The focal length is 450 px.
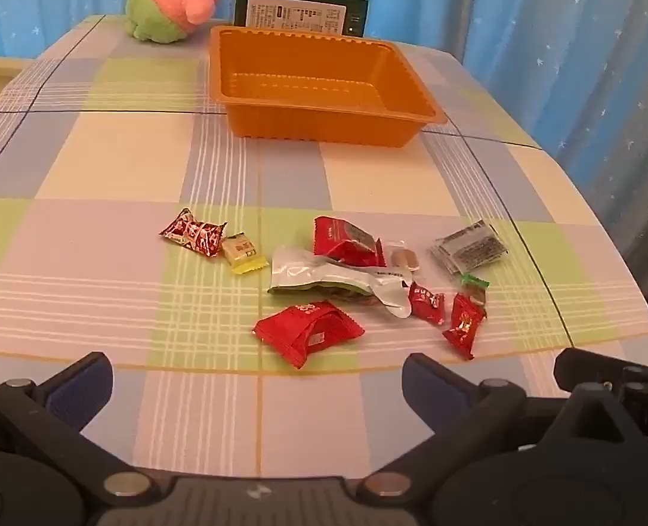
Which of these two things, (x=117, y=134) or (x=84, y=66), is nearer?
(x=117, y=134)

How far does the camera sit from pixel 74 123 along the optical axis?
44.9cm

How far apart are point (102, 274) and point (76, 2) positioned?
1.038 meters

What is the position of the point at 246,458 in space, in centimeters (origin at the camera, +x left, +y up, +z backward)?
(4.4, -12.1, -25.3)

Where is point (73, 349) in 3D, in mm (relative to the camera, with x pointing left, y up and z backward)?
(172, -63, -271)

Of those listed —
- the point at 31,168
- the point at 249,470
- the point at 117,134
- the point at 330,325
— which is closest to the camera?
the point at 249,470

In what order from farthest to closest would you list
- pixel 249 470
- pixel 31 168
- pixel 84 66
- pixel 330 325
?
pixel 84 66 → pixel 31 168 → pixel 330 325 → pixel 249 470

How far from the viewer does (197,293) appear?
0.330m

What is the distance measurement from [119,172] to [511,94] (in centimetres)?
95.6

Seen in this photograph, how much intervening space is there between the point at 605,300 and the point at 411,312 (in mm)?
264

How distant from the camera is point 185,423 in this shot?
258 millimetres

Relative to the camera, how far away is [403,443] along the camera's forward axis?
28.2cm

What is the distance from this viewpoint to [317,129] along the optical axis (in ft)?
1.597

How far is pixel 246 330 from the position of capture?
0.318 m

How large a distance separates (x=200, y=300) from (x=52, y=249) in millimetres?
140

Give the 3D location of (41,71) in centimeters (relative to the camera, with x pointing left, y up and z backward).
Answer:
(41.3, 28.8, -52.2)

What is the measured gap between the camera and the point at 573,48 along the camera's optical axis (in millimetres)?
850

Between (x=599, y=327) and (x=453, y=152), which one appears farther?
(x=453, y=152)

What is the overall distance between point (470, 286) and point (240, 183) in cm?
24.1

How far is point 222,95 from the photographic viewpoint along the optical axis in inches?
16.88

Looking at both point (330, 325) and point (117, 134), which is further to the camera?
point (117, 134)

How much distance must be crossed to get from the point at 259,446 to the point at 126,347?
0.377 ft

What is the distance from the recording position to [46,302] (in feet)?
0.949
